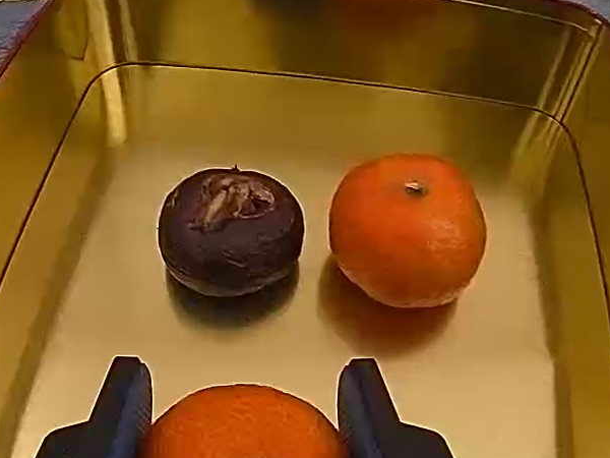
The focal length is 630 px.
Would moving the gripper rightward in the image take it from the dark brown fruit @ (230, 229) toward the tangerine @ (405, 216)?
yes
With a barrier placed midway between the tangerine @ (405, 216) and the dark brown fruit @ (230, 229), which side of it in the image, left or right, would the arm reach to grab the tangerine @ (405, 216)?
right
